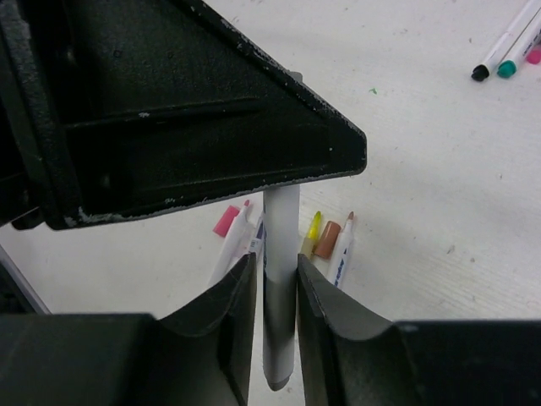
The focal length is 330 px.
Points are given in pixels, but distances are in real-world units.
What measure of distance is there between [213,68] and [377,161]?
22.6cm

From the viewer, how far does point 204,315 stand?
78mm

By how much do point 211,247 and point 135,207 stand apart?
9.59 inches

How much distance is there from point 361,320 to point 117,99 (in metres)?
0.08

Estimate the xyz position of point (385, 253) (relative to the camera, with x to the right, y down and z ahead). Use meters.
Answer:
(0.084, 0.035, 0.257)

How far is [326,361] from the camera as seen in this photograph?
65mm

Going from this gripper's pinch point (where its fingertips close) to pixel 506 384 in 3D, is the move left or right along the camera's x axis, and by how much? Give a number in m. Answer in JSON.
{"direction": "right", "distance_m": 0.022}

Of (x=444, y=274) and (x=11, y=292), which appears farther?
(x=11, y=292)

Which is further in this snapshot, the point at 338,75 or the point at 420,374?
the point at 338,75

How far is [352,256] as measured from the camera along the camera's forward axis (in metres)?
0.27

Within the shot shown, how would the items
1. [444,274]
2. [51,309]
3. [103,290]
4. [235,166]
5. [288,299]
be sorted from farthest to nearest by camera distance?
[51,309] → [103,290] → [444,274] → [288,299] → [235,166]

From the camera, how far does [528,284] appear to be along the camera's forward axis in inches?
8.48

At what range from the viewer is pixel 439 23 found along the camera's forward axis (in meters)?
0.30

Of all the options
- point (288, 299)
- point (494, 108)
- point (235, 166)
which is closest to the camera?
point (235, 166)

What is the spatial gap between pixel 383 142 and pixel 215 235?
177 millimetres

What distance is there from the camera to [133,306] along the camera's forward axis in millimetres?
336

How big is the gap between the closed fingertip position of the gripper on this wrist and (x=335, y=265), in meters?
0.12

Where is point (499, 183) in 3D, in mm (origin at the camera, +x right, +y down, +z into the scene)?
(163, -18, 241)

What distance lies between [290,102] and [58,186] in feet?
0.19

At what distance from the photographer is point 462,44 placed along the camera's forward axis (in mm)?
287

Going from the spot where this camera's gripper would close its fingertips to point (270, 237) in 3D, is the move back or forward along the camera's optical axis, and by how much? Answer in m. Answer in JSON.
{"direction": "back", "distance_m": 0.029}

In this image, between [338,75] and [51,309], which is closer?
[338,75]

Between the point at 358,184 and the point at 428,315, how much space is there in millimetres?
114

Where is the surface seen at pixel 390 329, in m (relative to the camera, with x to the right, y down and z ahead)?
(0.013, 0.014, 0.039)

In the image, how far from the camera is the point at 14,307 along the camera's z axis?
38.7 centimetres

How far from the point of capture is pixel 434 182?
26.0 cm

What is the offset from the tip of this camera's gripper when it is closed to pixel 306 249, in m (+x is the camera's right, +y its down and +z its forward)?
(0.025, 0.016, 0.124)
